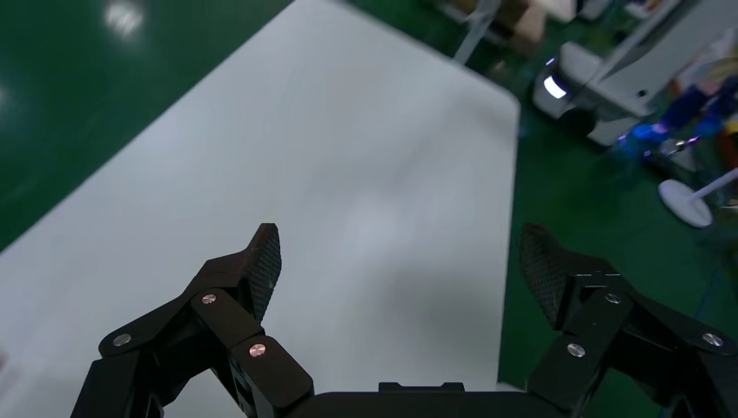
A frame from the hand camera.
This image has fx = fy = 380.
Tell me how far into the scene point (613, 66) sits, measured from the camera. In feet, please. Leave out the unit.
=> 5.9
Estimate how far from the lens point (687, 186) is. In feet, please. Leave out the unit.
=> 7.1
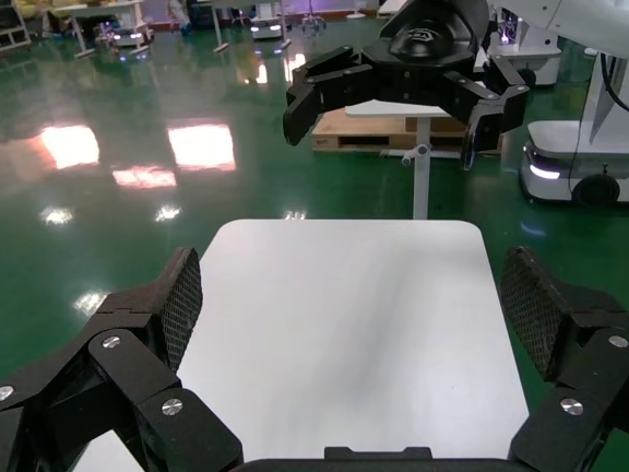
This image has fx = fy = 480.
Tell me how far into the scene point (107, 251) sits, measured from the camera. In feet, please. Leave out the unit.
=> 7.0
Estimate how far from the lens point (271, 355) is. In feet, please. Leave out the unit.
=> 2.4
